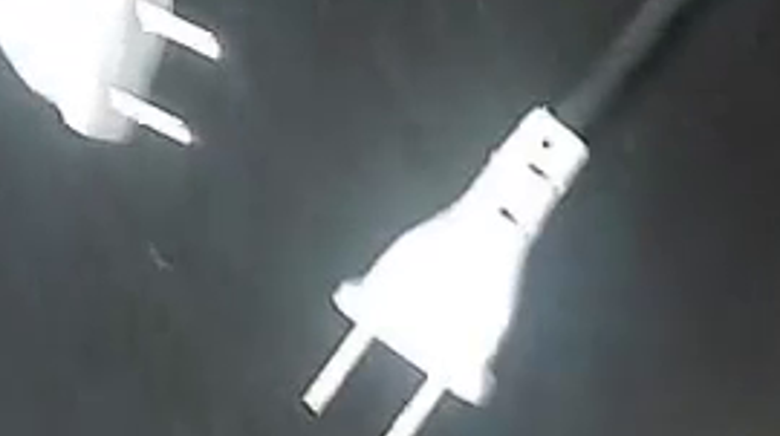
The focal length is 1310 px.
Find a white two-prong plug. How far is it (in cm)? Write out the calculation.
Location: (434, 298)
Edge pixels: (408, 233), (504, 337)
Apparent span = √((504 - 408)² + (337 - 233)²) = 142 px
True span ≈ 2.1 cm
Depth = focal length · true span / apparent span = 1310 · 2.1 / 142 = 19.4 cm
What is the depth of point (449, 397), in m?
0.20
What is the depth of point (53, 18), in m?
0.19
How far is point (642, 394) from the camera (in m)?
0.19
